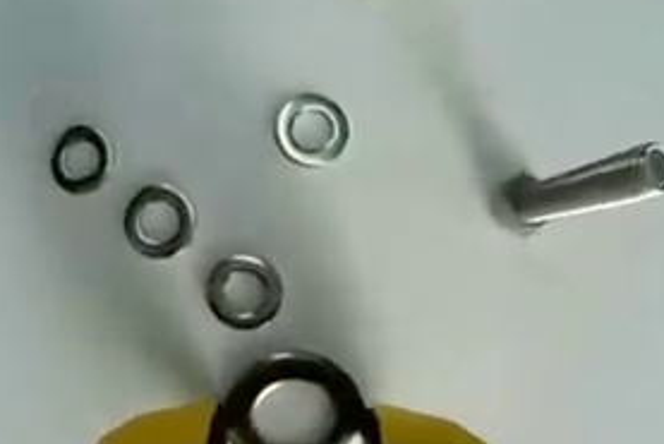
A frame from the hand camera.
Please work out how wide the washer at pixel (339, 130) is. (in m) Approximately 0.020 meters
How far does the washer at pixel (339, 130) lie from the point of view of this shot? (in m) Approximately 0.137 meters
